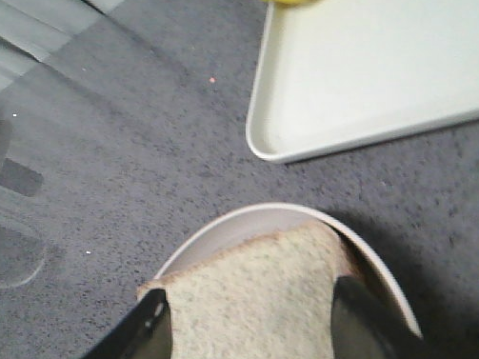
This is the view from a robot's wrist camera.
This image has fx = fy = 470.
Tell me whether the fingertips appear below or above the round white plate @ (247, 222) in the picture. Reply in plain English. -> In the picture, the fingertips are below the round white plate @ (247, 222).
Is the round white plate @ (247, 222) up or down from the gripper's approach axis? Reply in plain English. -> In gripper coordinates, pointing straight at the round white plate @ (247, 222) requires the gripper to move down.
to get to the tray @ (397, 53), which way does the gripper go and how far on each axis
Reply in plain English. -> 0.078 metres right, 0.050 metres up and 0.168 metres forward to get there.
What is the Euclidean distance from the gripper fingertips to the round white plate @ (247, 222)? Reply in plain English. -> That's about 0.137 metres.
